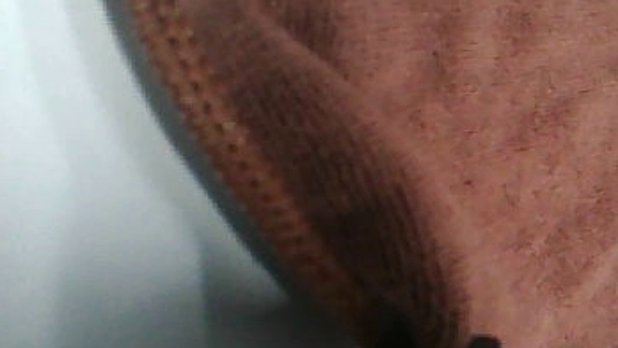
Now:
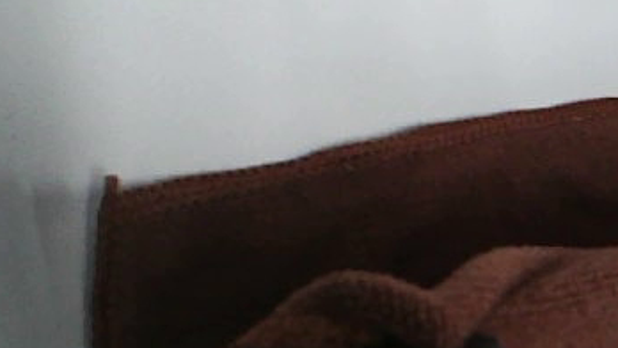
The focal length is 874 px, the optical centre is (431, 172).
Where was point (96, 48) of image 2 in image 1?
out of view
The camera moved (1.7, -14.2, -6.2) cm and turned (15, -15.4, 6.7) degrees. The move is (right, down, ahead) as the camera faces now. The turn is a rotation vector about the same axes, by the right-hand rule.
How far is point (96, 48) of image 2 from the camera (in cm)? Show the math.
Same point in image 1: out of view, so can't triangulate
Depth by eye ≈ 16.2 cm
